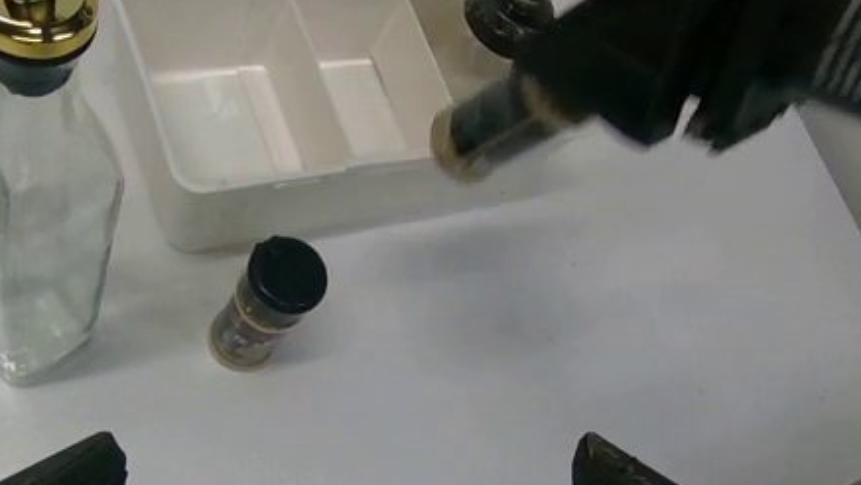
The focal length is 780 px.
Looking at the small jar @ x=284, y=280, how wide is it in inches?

1.4

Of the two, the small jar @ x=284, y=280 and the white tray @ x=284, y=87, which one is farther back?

white tray

